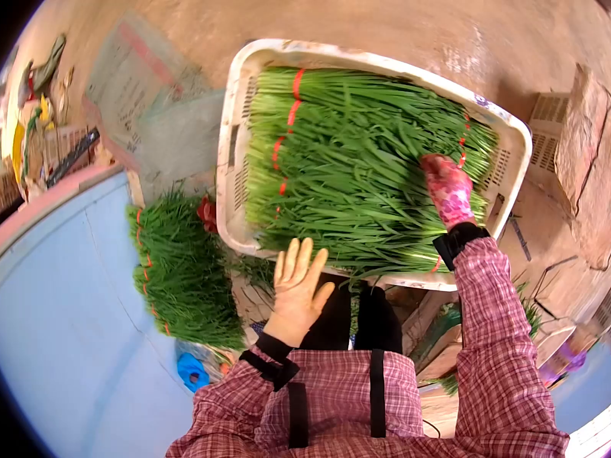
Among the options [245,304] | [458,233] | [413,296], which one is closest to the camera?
[458,233]

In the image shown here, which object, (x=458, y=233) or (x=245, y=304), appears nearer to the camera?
(x=458, y=233)

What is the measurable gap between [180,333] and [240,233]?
845mm

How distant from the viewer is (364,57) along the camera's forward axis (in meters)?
0.318

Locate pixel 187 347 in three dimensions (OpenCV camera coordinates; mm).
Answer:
(-808, 792, 1296)

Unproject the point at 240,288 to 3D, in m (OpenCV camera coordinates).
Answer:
(-0.311, 0.281, 1.071)

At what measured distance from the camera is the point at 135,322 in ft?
3.039

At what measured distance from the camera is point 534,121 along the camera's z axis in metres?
0.488

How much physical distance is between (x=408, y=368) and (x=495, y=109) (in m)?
0.588

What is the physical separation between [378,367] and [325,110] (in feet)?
1.730

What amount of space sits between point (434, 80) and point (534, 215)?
3.128 ft

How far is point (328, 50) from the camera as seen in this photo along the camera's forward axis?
322 mm

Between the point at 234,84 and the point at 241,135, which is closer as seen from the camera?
the point at 234,84

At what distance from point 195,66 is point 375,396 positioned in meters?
1.054

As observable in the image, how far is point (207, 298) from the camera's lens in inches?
39.62

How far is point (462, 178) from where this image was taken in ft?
1.037

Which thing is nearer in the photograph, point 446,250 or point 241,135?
point 446,250

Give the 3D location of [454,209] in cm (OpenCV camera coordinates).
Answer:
(23.9, -3.0, 32.6)

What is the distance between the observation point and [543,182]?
46.2 centimetres

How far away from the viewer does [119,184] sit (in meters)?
0.810

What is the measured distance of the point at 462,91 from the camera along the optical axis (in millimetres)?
314

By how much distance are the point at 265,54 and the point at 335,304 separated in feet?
2.187

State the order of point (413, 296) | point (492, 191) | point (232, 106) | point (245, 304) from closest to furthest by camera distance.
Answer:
point (232, 106), point (492, 191), point (413, 296), point (245, 304)
